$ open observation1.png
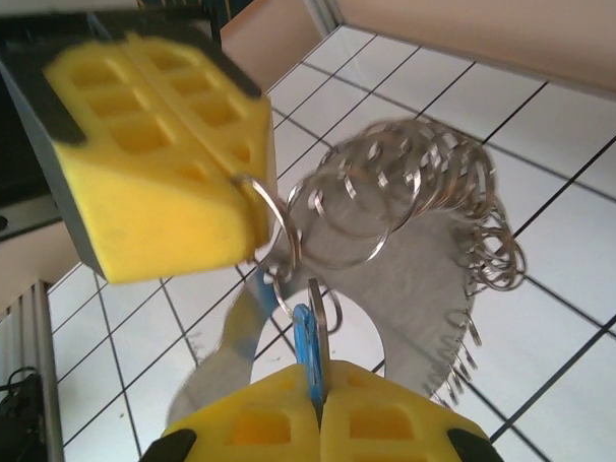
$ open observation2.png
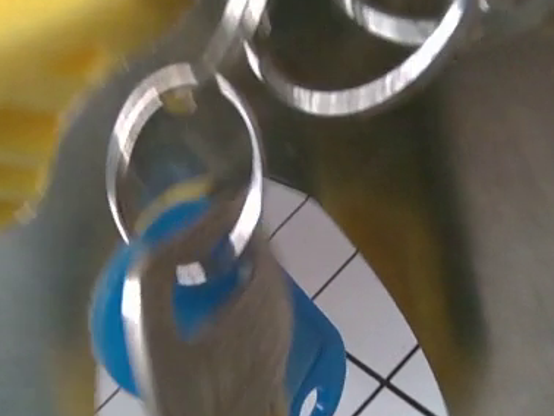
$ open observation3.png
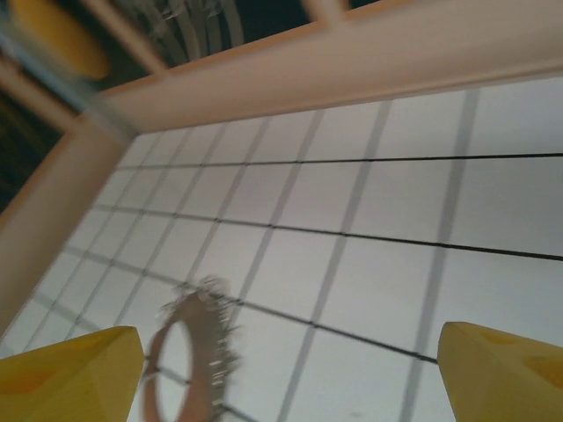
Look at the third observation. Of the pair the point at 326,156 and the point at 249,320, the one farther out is the point at 326,156.
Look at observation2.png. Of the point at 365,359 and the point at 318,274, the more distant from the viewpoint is the point at 318,274.
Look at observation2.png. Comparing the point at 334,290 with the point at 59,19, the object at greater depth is the point at 334,290.
